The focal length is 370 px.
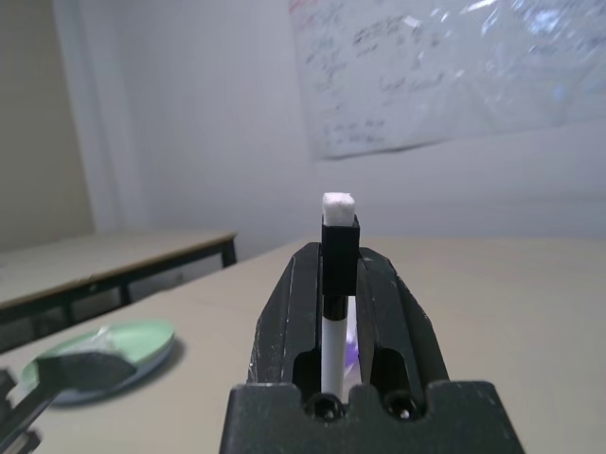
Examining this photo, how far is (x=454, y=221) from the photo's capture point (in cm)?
136.3

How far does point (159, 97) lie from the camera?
7.218 feet

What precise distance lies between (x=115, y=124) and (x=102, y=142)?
0.174 meters

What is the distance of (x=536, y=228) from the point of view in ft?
3.987

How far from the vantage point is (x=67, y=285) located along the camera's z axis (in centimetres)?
109.3

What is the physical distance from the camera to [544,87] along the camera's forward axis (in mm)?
1122

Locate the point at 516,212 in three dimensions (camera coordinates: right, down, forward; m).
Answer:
(0.724, -0.039, 1.237)

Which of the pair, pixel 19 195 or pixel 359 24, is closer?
pixel 359 24

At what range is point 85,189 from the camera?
2.535 metres

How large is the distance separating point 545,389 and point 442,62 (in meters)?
1.173

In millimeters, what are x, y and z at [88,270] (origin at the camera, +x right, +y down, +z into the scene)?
(-706, 154, 1240)

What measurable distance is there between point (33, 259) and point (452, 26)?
188.8 cm

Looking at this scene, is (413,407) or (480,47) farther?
(480,47)

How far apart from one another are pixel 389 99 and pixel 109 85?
1978mm

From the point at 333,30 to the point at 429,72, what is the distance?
1.404 ft

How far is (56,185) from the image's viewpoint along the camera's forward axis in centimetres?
239.1

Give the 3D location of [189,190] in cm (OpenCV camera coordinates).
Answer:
(-65.1, -20.1, 222.4)

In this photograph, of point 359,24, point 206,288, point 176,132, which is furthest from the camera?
point 176,132

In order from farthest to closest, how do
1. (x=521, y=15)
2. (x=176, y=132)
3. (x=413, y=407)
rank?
1. (x=176, y=132)
2. (x=521, y=15)
3. (x=413, y=407)

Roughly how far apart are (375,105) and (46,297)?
127.1 centimetres

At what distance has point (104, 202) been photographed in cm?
259.0

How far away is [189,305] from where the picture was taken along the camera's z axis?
2.504ft

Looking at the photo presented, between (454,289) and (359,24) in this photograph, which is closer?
(454,289)
